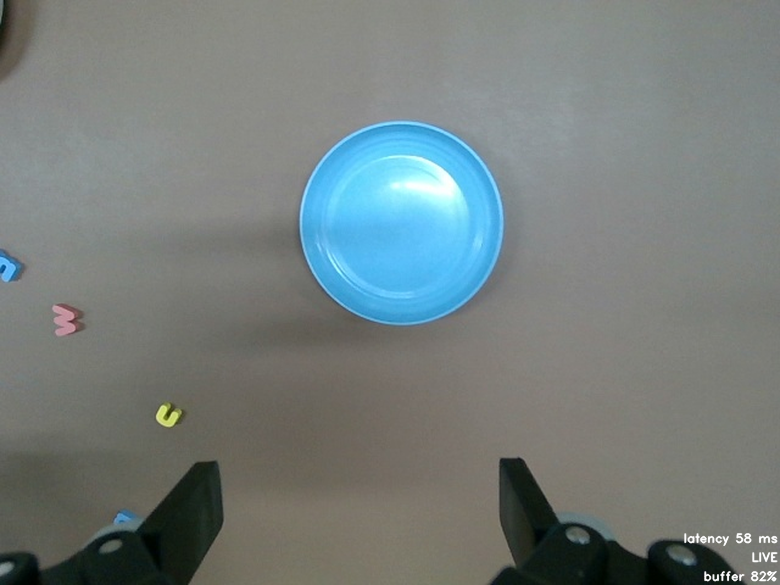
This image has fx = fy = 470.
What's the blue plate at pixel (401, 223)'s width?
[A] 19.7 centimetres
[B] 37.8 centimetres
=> A
